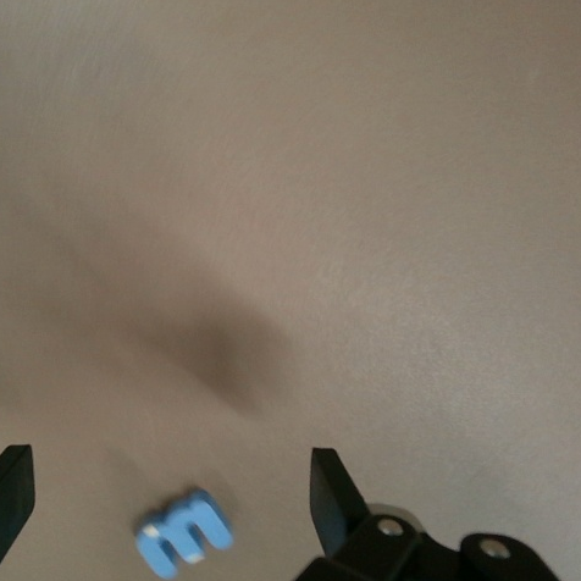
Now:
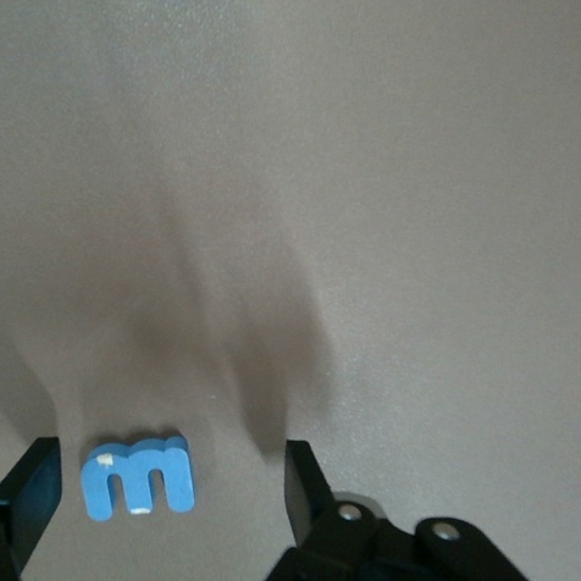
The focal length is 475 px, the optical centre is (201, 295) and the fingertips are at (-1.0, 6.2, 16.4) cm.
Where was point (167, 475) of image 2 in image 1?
[201, 525]
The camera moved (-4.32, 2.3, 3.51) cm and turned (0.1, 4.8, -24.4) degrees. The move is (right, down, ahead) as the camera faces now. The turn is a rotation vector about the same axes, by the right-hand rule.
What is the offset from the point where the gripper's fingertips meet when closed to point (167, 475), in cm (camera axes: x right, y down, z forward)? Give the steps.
Match in image 1: (201, 525)
Lens distortion: small
With the camera's turn undone = (201, 525) rotated by (-0.1, -4.8, 24.4) degrees = (66, 500)
Shift in x = 66 − 167 = -101 px
Pixels from centre = 66 − 201 = -135 px
Depth = (focal length × move right − pixels from centre × move ahead) ÷ shift = (475 × (-4.32) − (-135) × 3.51) ÷ (-101) = (-2052 − (-473.85)) ÷ (-101) = -1578.15 ÷ (-101) = 15.6 cm
Right of the camera = (x − centre x) × depth ÷ focal length = (167 − 201) × 15.6 ÷ 475 = -1.1 cm
Down from the camera = (y − centre y) × depth ÷ focal length = (475 − 295) × 15.6 ÷ 475 = 5.9 cm
From the fingertips = (right, down, depth) − fingertips = (-1.1, 5.9, 15.6) − (-1.0, 6.2, 16.4) = (-0.1, -0.3, -0.8) cm
Between the fingers? yes
